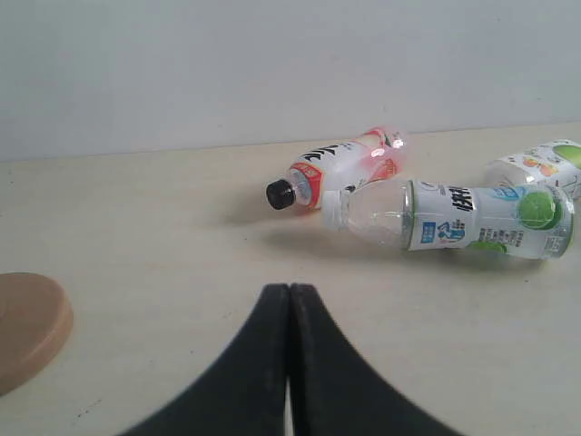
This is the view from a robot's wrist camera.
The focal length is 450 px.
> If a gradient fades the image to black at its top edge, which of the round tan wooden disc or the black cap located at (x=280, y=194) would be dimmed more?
The black cap.
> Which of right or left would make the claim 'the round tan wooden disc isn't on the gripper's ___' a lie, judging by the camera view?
Left.
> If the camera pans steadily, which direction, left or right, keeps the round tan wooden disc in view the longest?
Left.
